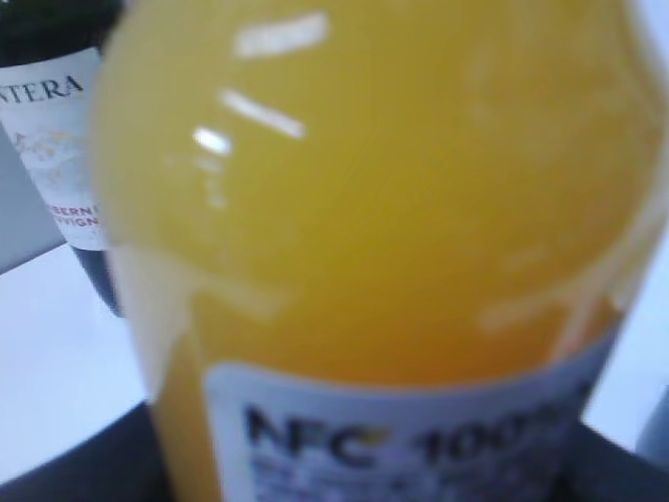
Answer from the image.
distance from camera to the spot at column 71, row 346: 265 mm
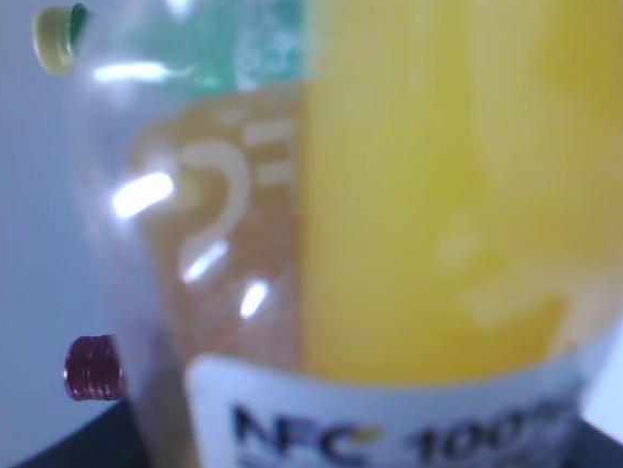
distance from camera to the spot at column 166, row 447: 79 mm
